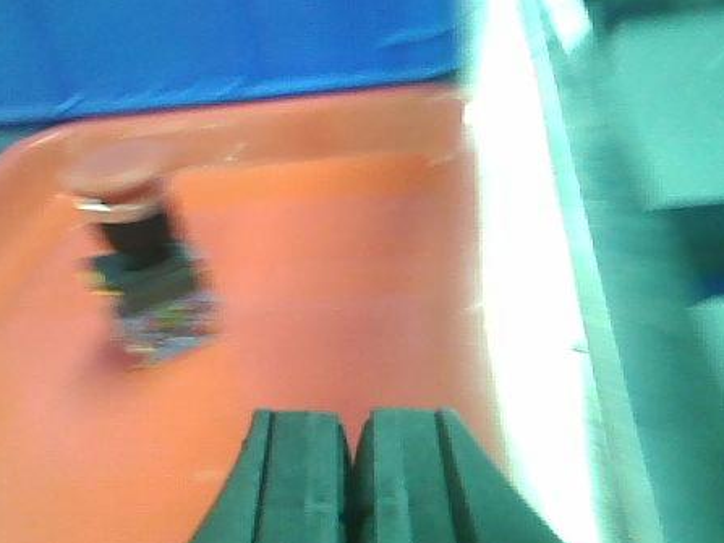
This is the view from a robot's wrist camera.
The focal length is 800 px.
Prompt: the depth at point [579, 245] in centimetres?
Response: Roughly 29.3 centimetres.

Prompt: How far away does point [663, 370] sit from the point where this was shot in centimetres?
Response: Roughly 23.1 centimetres.

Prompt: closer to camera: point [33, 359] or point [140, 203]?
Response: Point [140, 203].

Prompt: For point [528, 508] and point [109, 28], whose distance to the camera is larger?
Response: Point [109, 28].

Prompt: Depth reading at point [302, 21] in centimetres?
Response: Roughly 49.7 centimetres.

